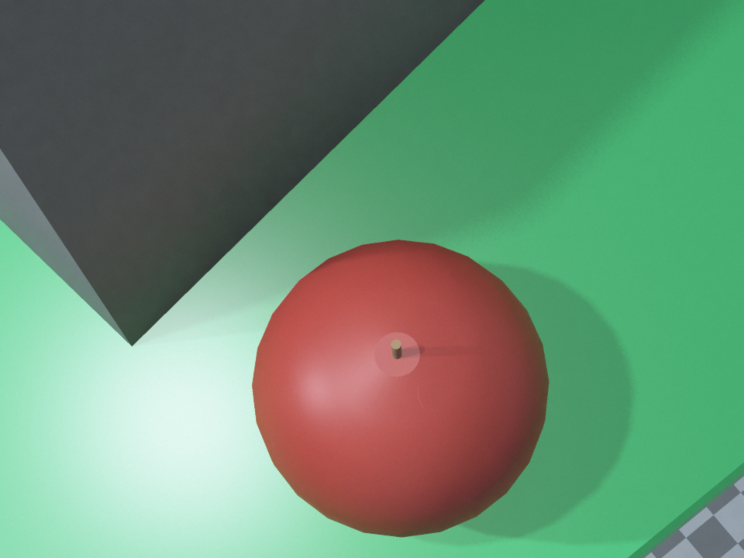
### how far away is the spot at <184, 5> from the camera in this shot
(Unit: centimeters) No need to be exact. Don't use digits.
Forty centimetres

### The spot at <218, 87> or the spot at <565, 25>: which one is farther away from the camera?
The spot at <565, 25>

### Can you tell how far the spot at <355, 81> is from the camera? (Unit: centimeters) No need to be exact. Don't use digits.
Fifty-two centimetres

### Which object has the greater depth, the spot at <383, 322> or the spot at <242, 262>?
The spot at <242, 262>

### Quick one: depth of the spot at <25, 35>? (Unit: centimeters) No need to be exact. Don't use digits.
Thirty-five centimetres

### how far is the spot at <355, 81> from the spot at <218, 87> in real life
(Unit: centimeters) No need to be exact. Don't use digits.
Eight centimetres

